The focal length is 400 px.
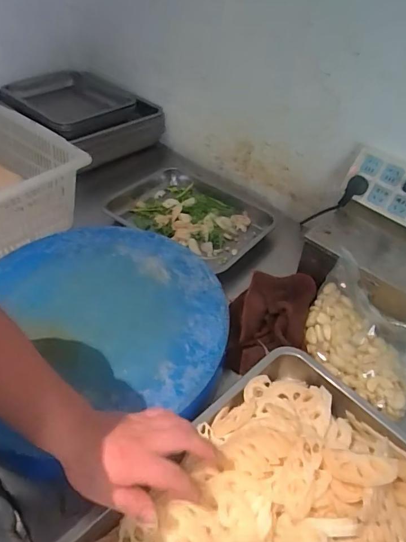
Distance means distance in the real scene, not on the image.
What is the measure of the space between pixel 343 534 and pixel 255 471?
105 mm

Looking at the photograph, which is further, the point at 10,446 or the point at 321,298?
the point at 321,298

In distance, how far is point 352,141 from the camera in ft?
2.627

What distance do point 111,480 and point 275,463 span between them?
0.182 m

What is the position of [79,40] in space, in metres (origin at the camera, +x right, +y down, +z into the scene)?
(-0.334, -0.625, 1.053)

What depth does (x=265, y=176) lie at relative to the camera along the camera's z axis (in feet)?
3.277

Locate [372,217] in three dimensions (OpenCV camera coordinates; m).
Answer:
(0.319, -0.101, 0.734)

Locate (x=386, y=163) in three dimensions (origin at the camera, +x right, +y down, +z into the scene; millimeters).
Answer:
(328, -192, 693)

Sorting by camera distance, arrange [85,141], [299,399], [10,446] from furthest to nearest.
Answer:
[85,141] > [299,399] > [10,446]

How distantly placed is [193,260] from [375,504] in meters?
0.433

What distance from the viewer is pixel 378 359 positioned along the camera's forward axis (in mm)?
608

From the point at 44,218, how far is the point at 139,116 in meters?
0.431

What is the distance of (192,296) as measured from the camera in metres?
0.658

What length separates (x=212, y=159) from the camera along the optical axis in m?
1.114

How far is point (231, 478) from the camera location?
1.500ft

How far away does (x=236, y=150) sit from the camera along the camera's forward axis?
1.019 metres

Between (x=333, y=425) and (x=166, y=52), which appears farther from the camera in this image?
(x=166, y=52)

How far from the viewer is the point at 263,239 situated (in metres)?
0.846

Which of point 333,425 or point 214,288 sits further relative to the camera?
point 214,288

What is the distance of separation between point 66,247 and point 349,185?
1.776ft

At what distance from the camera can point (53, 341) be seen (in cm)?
59.7

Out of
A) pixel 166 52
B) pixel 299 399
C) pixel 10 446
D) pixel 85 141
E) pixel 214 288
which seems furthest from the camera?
pixel 85 141

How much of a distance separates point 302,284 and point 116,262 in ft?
1.102
